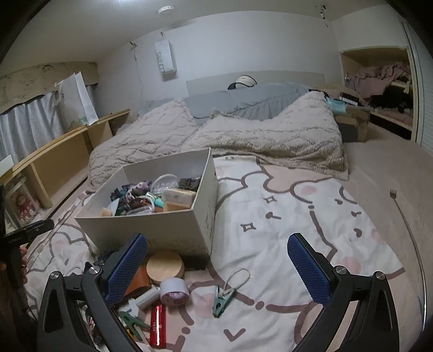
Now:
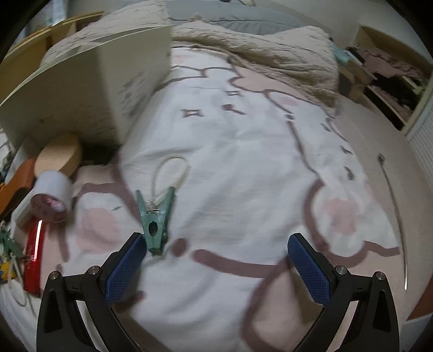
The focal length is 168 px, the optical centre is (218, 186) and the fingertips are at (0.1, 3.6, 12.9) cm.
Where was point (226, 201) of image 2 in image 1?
[279, 279]
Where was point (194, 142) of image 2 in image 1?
[256, 249]
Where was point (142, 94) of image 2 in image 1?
[211, 217]
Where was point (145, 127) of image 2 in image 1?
[221, 243]
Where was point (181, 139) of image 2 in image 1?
[248, 249]
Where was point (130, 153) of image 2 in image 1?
[219, 262]
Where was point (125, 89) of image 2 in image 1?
[206, 223]
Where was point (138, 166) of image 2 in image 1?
[227, 269]
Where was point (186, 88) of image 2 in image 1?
[237, 204]
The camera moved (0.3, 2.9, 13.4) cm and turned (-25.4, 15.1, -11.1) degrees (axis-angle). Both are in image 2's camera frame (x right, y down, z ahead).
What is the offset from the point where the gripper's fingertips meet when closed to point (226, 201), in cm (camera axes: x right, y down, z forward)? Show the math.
Match in image 1: (279, 279)
Lens distortion: too large to triangulate
Depth ≈ 13.4 cm
Right of the camera = (x - centre x) * depth / focal length = (226 - 218) * 13.4 / 168 = 0.6 cm
Down from the camera = (y - centre y) * depth / focal length = (201 - 186) * 13.4 / 168 = 1.2 cm
From the fingertips = (right, down, depth) - fingertips = (0.6, 1.2, 13.4) - (0.1, 3.6, 12.9) = (0.5, -2.4, 0.5) cm
Would the fingertips close on that exact spot? no
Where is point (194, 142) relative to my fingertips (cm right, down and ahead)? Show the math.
Match in image 1: (256, 249)
Lens distortion: too large to triangulate
Depth ≈ 16.9 cm
Right of the camera ≈ -2.4 cm
Down from the camera ≈ -4.6 cm
From the fingertips = (right, down, depth) - fingertips = (-2.4, -4.6, 16.9) - (0.1, 3.6, 12.9) = (-2.5, -8.2, 4.0) cm
Would the fingertips close on that exact spot? no
